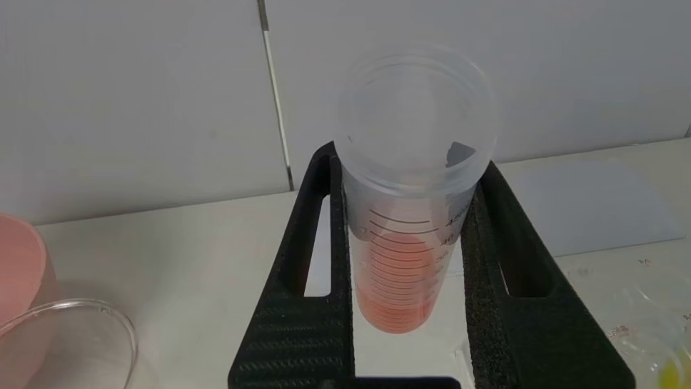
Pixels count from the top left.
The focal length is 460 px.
| range delta point (375, 228) minus point (562, 310) (cm) | 4 |
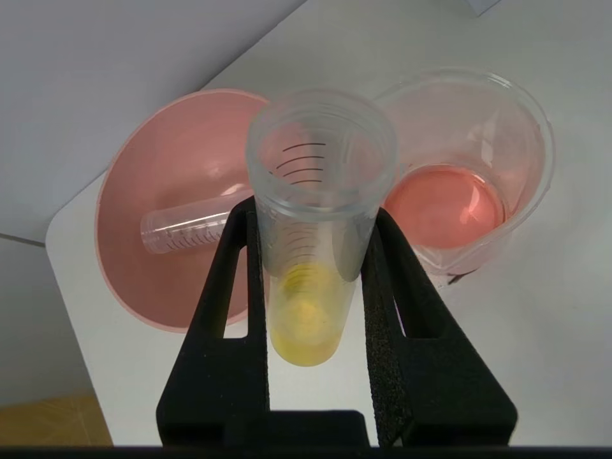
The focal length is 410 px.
| range delta point (180, 104) minus point (333, 217) (cm) | 17 |
